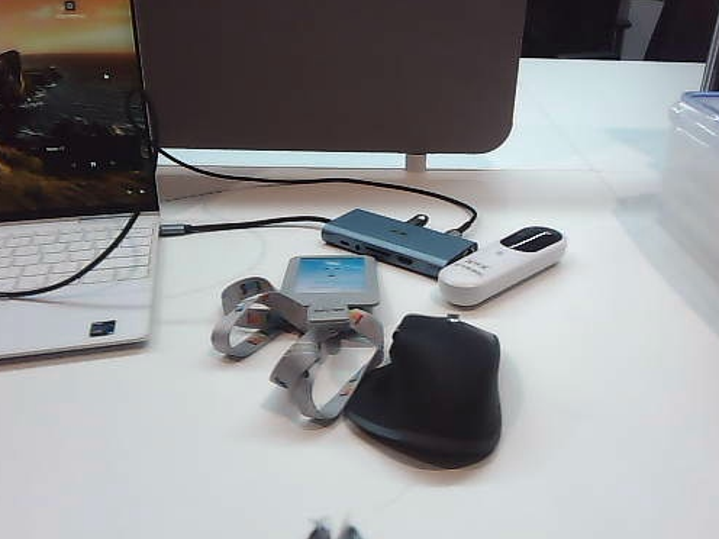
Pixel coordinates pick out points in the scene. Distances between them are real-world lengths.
Question: Distance, the point at x=354, y=236 to the point at x=344, y=96? No need to be exact.
Answer: 21cm

Question: Please tell me the depth of the mouse @ x=426, y=386 as seen from the camera. No need to be exact.
Answer: 32cm

Question: What distance separates the mouse @ x=426, y=386 from the point at x=497, y=519? No need to be exact.
Answer: 7cm

Question: does the point at x=497, y=519 exceed 70cm in distance from the camera
Answer: no

Question: Work out whether the point at x=344, y=96 or the point at x=609, y=303 is the more distant one.
Answer: the point at x=344, y=96

Question: At what distance from the camera does the point at x=354, y=236 appear? No need to be exact.
Answer: 53cm

